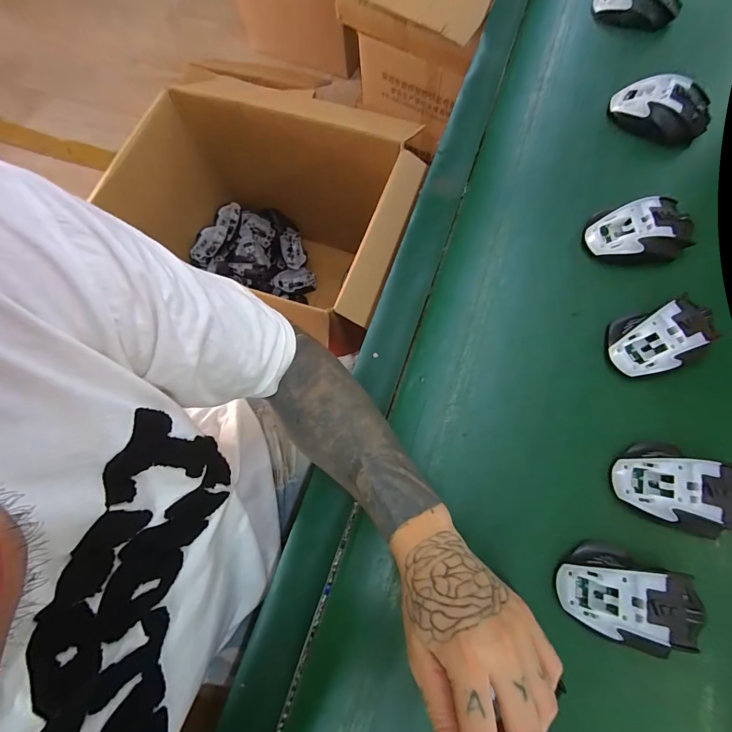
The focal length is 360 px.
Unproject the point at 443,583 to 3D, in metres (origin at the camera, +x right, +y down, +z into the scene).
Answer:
(0.053, 0.147, 0.241)

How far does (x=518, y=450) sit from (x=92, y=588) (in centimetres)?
36.6

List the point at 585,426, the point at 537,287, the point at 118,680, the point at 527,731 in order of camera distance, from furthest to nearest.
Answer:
1. the point at 537,287
2. the point at 585,426
3. the point at 118,680
4. the point at 527,731

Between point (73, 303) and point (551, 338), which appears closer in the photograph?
point (73, 303)

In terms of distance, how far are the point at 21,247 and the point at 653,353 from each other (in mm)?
495

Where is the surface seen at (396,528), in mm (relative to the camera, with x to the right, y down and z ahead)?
(23, 124, 273)

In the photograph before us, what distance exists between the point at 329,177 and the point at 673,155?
62.6 cm

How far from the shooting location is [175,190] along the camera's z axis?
0.820 meters

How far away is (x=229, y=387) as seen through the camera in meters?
0.293

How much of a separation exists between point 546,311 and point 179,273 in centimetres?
37.3

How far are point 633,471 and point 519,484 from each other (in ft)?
0.352

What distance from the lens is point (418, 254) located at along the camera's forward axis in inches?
17.24

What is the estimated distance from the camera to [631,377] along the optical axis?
380 millimetres

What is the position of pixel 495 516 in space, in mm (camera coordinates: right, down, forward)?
(127, 148, 349)

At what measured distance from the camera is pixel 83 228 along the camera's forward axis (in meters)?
0.176

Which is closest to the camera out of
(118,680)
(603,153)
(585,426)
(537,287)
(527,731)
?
(527,731)

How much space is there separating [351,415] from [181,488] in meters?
0.141

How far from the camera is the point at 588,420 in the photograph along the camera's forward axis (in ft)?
1.219

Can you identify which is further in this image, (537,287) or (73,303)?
(537,287)

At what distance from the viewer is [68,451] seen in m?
0.185

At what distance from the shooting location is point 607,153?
0.498 m

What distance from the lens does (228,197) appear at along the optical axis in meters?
0.873

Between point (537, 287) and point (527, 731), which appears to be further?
point (537, 287)
